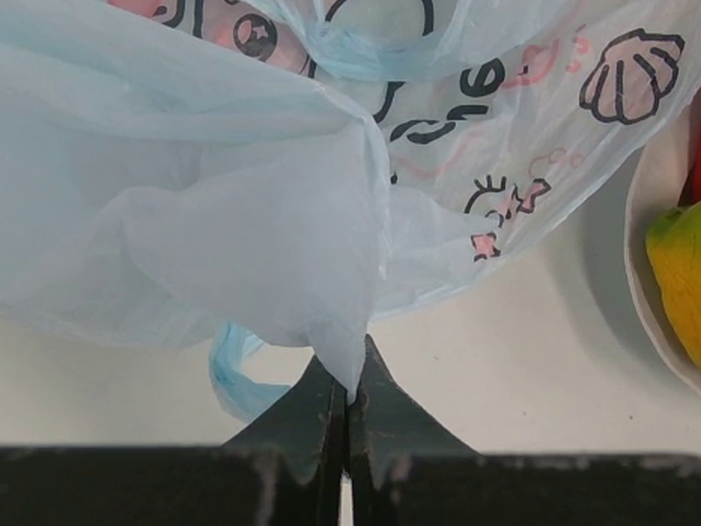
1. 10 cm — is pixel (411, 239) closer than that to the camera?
No
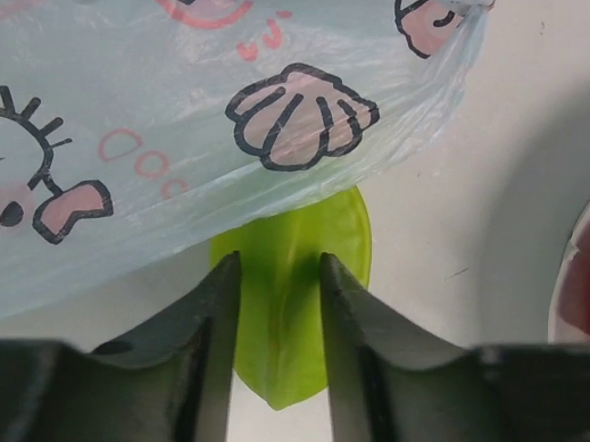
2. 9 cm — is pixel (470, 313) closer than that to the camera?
No
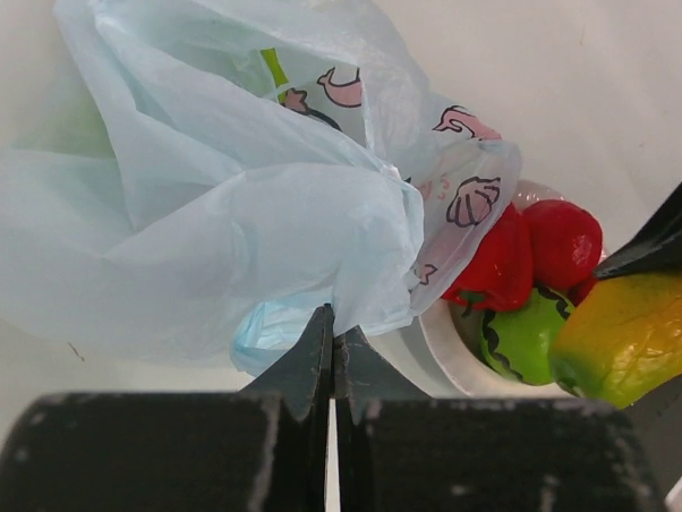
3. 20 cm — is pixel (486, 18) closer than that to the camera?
No
